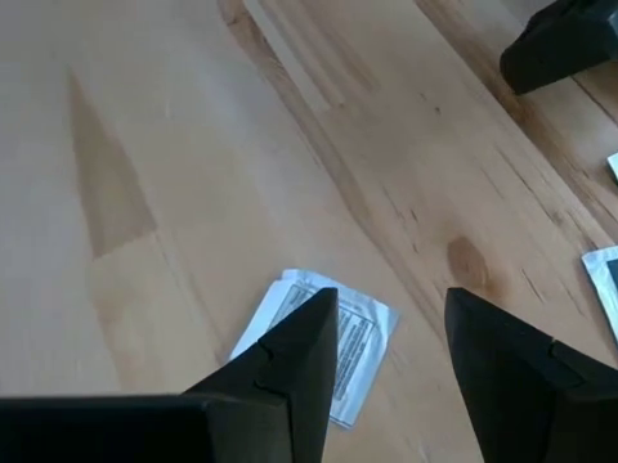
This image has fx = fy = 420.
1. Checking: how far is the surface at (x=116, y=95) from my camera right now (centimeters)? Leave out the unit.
23.5
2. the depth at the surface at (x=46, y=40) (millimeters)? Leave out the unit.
254
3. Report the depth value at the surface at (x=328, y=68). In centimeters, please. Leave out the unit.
22.6
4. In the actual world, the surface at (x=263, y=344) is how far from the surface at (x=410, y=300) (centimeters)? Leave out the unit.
11.5
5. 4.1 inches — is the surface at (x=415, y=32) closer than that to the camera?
No.
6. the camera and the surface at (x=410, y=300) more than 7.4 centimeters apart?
Yes.
